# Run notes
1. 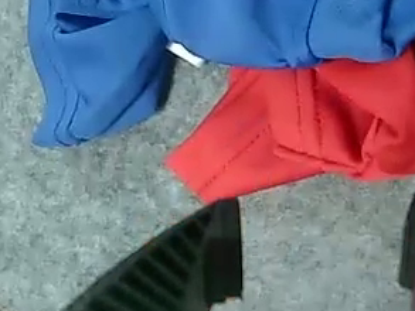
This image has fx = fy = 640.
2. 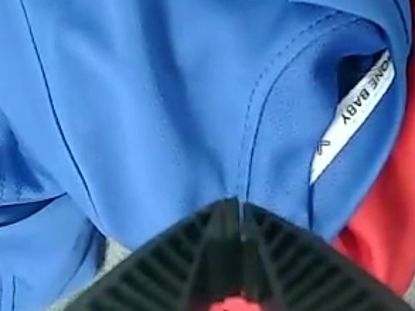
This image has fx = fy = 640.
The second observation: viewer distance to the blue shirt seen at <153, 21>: 182mm
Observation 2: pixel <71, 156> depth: 207mm
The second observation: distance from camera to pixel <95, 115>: 197mm
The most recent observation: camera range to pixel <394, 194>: 208mm
